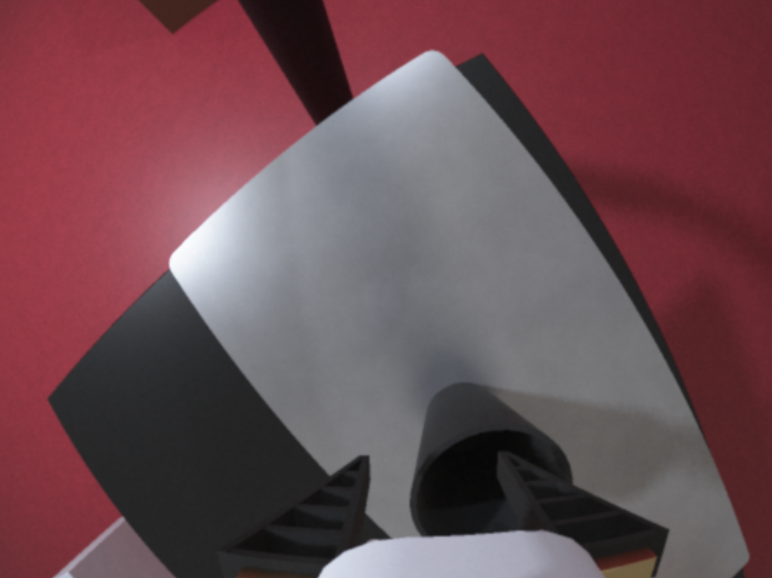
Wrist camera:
Question: which direction should the robot hand go, and how much, to face the surface at (203, 577) straight on
a) left 21.1 centimeters / up 20.5 centimeters b) left 21.1 centimeters / down 20.5 centimeters c) right 21.1 centimeters / down 20.5 centimeters d) right 21.1 centimeters / up 20.5 centimeters
Answer: b

Question: How far does the surface at (537, 233) sit from the gripper fingertips?
a) 3.2 centimeters b) 10.3 centimeters c) 18.7 centimeters d) 5.7 centimeters
Answer: c

Question: to point at the surface at (277, 334) how must the gripper move in left right and up down
a) left 10.3 centimeters / up 3.7 centimeters b) right 10.3 centimeters / up 3.7 centimeters c) right 10.3 centimeters / down 3.7 centimeters d) left 10.3 centimeters / down 3.7 centimeters
Answer: a

Question: Determine the axial distance between the fingertips and the cup.
a) 19.5 centimeters b) 11.1 centimeters
Answer: b

Question: What is the forward (approach-axis) distance from the jaw tips to the surface at (203, 577)?
a) 3.9 centimeters b) 2.1 centimeters c) 13.9 centimeters d) 7.4 centimeters
Answer: c

